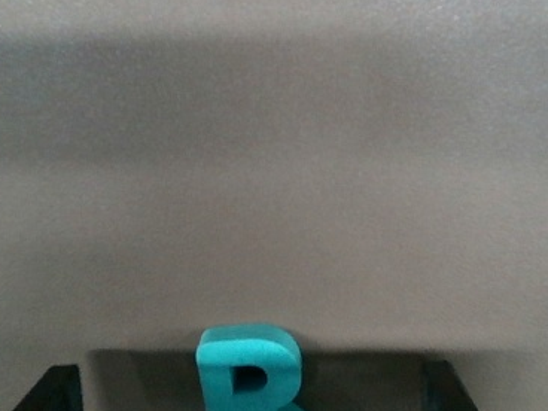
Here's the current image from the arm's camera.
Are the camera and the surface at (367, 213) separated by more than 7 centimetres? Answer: yes
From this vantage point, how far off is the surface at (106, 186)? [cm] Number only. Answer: 14.1
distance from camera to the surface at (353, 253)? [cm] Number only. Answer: 14.1
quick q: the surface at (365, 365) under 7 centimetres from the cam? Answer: no
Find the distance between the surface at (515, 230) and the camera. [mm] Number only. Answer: 135
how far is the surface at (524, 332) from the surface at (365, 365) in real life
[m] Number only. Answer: 0.040
